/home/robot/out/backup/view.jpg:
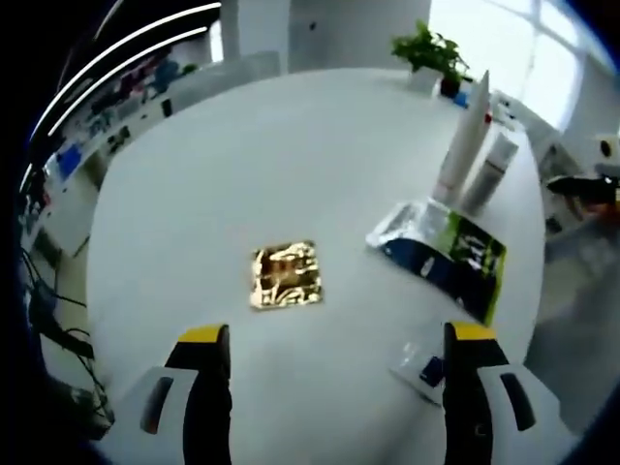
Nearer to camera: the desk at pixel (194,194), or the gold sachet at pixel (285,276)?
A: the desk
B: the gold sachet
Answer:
B
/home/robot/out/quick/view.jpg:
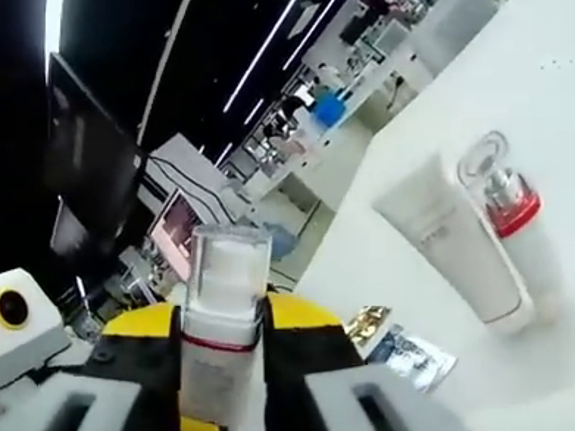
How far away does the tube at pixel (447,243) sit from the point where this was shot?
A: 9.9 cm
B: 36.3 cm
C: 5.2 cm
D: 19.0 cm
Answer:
D
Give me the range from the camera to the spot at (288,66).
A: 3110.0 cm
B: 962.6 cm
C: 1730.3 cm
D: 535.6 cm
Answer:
D
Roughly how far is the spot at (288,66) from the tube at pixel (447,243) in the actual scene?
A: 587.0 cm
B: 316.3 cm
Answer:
A
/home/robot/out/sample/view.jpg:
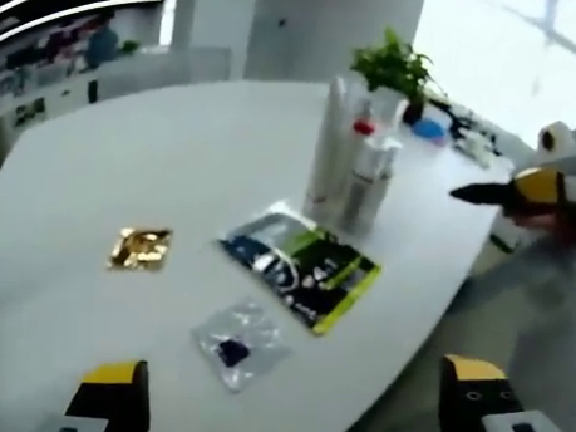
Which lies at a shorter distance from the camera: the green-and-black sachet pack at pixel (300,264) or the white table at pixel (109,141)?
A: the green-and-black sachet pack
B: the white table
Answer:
A
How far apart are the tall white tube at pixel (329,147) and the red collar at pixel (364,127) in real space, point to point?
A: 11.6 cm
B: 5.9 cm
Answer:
B
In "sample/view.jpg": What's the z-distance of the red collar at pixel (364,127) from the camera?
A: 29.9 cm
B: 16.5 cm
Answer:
A
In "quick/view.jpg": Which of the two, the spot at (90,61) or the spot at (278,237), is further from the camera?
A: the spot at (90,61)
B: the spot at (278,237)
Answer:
B
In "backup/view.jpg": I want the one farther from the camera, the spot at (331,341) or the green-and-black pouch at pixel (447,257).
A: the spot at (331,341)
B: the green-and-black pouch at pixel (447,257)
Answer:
B
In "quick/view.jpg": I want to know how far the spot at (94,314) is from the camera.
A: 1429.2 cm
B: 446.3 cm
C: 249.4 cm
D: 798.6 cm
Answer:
B
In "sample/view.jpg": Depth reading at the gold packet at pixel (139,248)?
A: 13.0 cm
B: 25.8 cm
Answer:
B
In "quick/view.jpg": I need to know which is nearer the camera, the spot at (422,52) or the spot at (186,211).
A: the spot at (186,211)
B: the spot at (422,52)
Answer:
A
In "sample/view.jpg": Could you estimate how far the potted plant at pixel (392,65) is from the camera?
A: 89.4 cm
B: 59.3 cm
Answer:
A
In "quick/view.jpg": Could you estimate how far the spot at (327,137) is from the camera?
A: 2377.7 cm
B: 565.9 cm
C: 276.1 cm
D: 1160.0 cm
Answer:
C
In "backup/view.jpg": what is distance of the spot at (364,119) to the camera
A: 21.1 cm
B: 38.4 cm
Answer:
B
